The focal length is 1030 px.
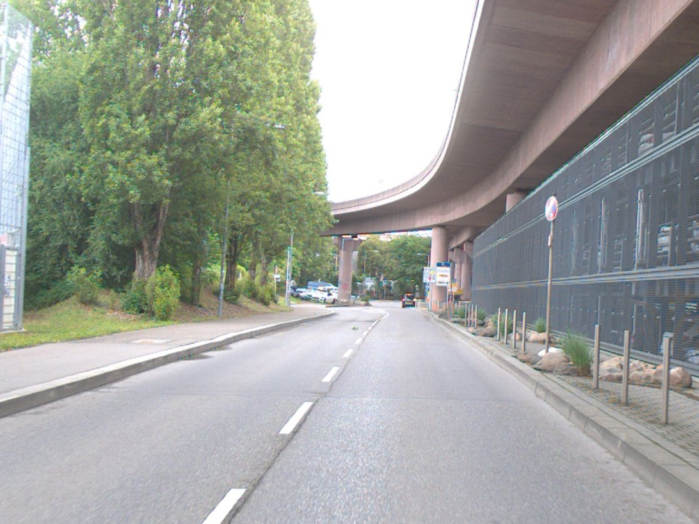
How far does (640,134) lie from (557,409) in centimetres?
1325

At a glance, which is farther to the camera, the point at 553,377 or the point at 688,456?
the point at 553,377

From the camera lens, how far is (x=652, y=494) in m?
7.78

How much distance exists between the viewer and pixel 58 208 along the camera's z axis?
42.9m

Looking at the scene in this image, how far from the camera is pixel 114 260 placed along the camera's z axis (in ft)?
138

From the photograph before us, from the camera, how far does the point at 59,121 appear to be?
4189 cm

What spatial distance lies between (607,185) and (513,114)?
26.7 metres

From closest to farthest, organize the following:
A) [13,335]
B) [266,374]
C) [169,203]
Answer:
[266,374]
[13,335]
[169,203]

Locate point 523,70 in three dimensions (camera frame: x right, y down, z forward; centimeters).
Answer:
(739, -774, 4366)

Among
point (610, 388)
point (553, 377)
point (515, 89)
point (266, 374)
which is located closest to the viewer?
point (610, 388)

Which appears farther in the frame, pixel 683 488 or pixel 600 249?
pixel 600 249

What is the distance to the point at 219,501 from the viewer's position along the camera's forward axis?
292 inches

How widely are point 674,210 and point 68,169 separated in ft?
87.5

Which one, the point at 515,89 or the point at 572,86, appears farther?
the point at 515,89

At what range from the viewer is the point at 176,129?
3943cm

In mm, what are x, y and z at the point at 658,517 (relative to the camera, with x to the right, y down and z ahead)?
(2126, 1673, 6951)

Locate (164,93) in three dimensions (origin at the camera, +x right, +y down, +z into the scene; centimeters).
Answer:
(-652, -567, 3724)

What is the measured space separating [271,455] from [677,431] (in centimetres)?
405

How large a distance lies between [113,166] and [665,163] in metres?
20.2

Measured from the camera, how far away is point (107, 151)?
38.5m

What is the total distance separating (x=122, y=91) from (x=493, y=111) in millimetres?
22956

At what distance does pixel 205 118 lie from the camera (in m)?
36.5

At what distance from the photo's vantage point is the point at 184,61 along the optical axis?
36.9 metres
